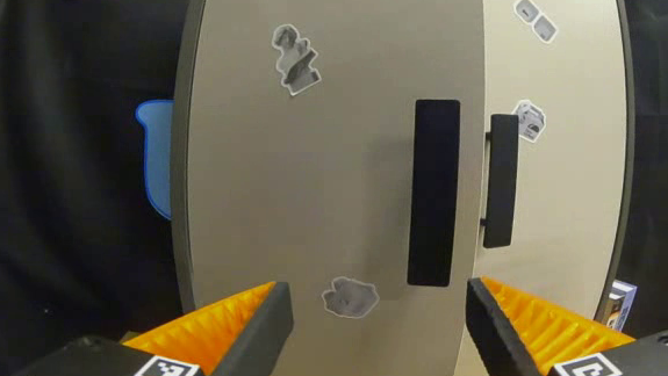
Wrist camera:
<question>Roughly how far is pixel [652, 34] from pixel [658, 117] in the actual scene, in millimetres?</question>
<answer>331 millimetres</answer>
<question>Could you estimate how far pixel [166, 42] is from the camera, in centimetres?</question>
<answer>75.6 centimetres</answer>
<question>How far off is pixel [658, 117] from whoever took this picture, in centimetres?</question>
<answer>84.4 centimetres</answer>
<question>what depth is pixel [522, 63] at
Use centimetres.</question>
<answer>33.8 centimetres</answer>
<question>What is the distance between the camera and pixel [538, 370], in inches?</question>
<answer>3.2 inches</answer>
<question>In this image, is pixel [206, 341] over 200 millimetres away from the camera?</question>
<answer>no</answer>
